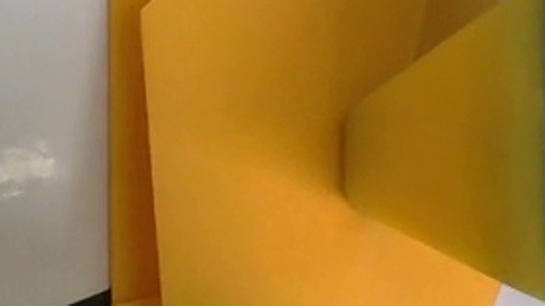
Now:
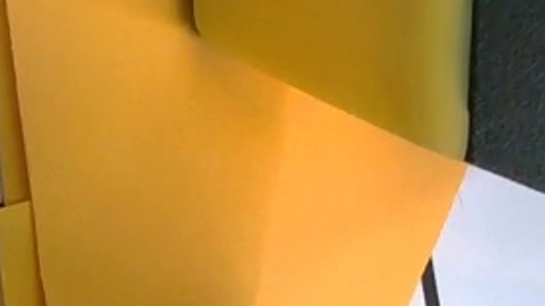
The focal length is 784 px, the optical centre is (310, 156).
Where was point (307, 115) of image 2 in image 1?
[360, 222]
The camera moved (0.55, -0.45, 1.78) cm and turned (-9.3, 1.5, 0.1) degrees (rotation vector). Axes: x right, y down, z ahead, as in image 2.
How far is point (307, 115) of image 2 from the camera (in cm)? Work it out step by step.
Same point in image 1: (360, 222)
Lens distortion: small
Corrected for the turn = (360, 222) rotated by (9.3, -1.5, -0.1) degrees = (339, 94)
Parallax in x = 339 − 307 = 32 px
Pixels from centre = 339 − 310 = 29 px
Depth = (focal length × move right − pixels from centre × move ahead) / parallax = (784 × 0.55 − 29 × 1.78) / 32 = (431.2 − 51.62) / 32 = 379.58 / 32 = 11.9 cm
